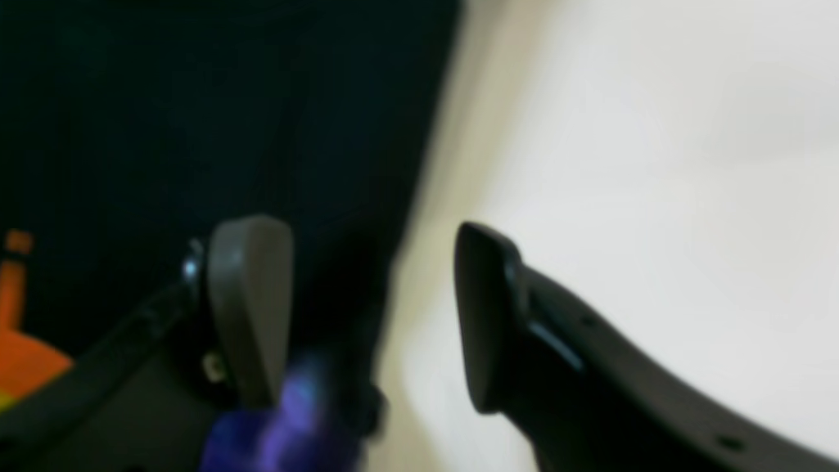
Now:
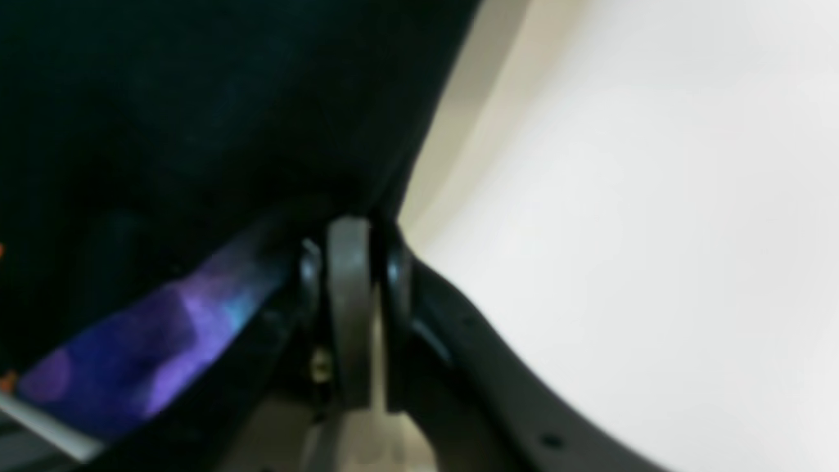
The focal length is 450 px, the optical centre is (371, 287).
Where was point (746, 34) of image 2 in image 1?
[513, 191]
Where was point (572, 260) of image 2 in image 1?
[429, 342]
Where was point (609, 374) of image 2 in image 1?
[460, 413]
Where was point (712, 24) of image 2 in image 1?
[493, 185]
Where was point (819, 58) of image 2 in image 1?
[555, 202]
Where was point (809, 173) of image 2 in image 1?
[558, 273]
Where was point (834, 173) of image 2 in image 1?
[571, 272]
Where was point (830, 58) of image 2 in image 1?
[561, 202]
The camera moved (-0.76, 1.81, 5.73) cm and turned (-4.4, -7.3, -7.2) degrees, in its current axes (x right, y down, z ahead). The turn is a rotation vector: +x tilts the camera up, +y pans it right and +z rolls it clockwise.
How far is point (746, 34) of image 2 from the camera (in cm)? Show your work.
Match in image 1: (513, 191)
Lens distortion: small
Without the rotation = (513, 191) rotated by (4.4, 7.3, 7.2) degrees = (597, 172)
Disparity in x = 597 - 746 = -149 px
Pixels from centre = 597 - 371 = 226 px
Depth = (focal length * move right - pixels from centre * move ahead) / disparity = (450 * (-0.76) - 226 * 5.73) / (-149) = (-342 - 1294.98) / (-149) = -1636.98 / (-149) = 11.0 cm
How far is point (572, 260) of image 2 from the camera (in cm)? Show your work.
Match in image 1: (429, 342)
Lens distortion: small
Without the rotation = (429, 342) rotated by (4.4, 7.3, 7.2) degrees = (482, 319)
Disparity in x = 482 - 572 = -90 px
Pixels from centre = 482 - 371 = 111 px
Depth = (focal length * move right - pixels from centre * move ahead) / disparity = (450 * (-0.76) - 111 * 5.73) / (-90) = (-342 - 636.03) / (-90) = -978.03 / (-90) = 10.9 cm
